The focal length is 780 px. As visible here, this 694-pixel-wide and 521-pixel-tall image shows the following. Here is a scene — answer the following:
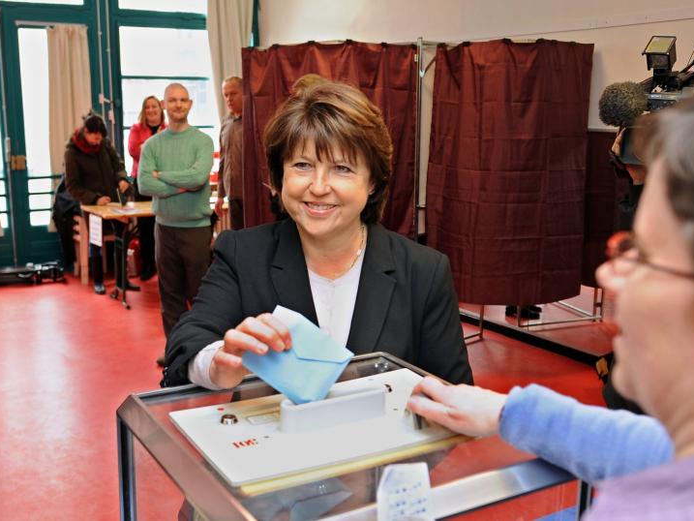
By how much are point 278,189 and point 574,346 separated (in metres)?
3.37

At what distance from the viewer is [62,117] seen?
23.5 ft

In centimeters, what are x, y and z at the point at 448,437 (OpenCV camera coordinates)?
(14, 24, 108)

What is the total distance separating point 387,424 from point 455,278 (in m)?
3.40

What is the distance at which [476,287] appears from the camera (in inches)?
173

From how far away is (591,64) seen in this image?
4.52 metres

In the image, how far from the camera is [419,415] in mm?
1112

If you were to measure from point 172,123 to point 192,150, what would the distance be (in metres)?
0.21

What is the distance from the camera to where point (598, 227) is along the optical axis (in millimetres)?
4627

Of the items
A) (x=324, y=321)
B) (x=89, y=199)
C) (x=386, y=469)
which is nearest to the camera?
(x=386, y=469)

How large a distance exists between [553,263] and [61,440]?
275cm

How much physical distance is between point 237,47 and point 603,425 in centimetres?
766

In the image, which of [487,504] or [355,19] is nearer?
[487,504]

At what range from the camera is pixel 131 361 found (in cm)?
478

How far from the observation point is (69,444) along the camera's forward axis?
3589mm

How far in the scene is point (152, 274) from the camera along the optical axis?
23.2 feet

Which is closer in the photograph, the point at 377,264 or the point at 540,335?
the point at 377,264

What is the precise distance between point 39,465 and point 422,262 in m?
2.34

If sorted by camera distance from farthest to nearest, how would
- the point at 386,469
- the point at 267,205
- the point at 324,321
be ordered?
the point at 267,205, the point at 324,321, the point at 386,469

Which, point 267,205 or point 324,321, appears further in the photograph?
point 267,205

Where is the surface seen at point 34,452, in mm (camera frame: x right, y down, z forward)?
(-1405, 863, 3506)

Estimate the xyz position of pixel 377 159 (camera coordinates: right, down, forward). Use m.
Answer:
(0.07, -0.23, 1.81)

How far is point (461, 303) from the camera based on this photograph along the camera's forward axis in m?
5.29
